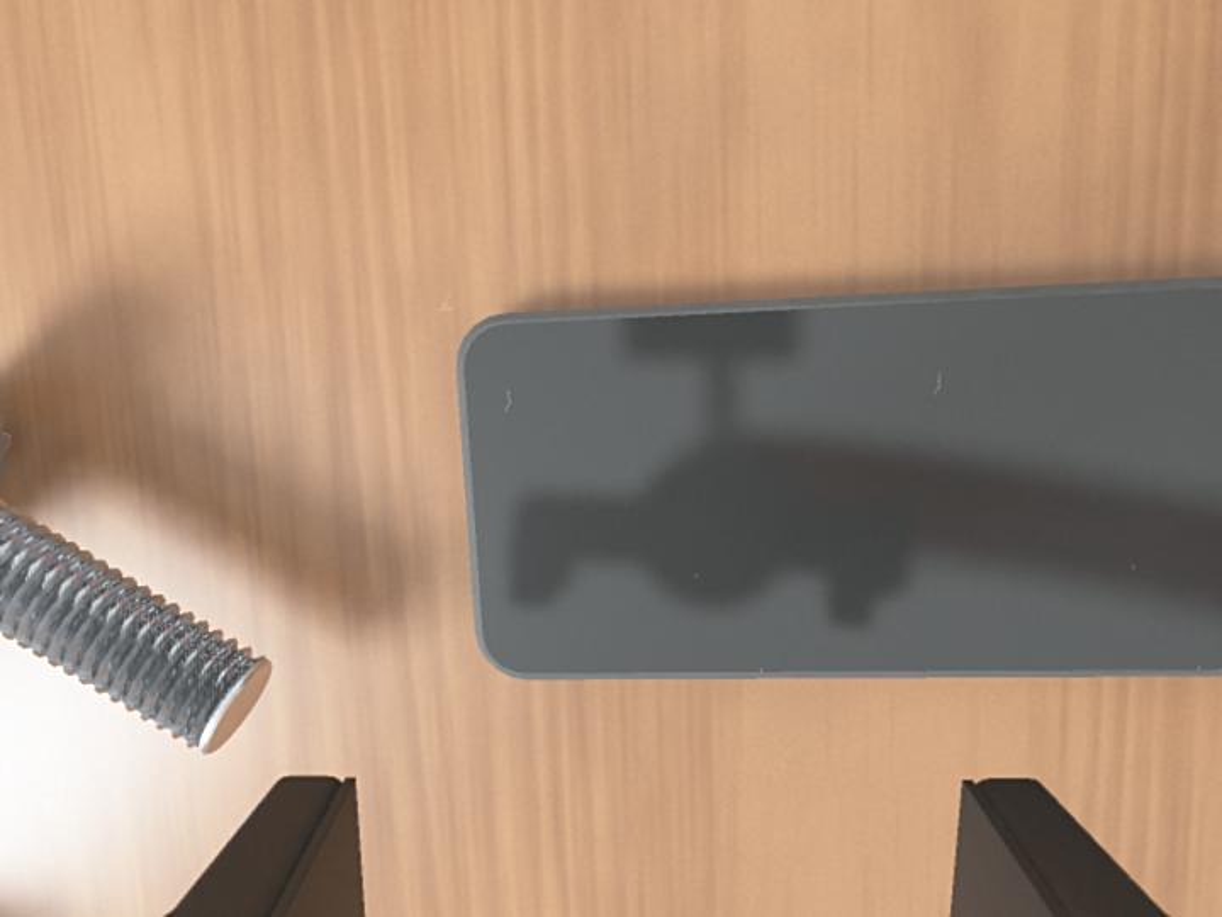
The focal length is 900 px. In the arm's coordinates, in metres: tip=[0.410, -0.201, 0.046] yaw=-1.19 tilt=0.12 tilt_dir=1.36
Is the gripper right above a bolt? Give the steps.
Bolt: at (121, 634)
Going straight down, the gripper lands at: (674, 666)
Error right in the picture ≈ -0.096 m
Error up in the picture ≈ 0.010 m
Picture right, in the arm's axes = (cos(yaw), sin(yaw)) = (cos(-1.19), sin(-1.19)) = (0.372, -0.928)
Picture up, in the arm's axes = (-sin(yaw), cos(yaw)) = (0.928, 0.372)
Move = error right × picture right + error up × picture up = -0.096 × (0.372, -0.928) + 0.010 × (0.928, 0.372) = (-0.026, 0.093) m
New position = tip + move = (0.410, -0.201) + (-0.026, 0.093) = (0.384, -0.108) m
Distance to move = √((-0.026)² + 0.093²) = 0.097 m
Lined up (within 0.02 m)? 0.097 ≥ 0.02, so no
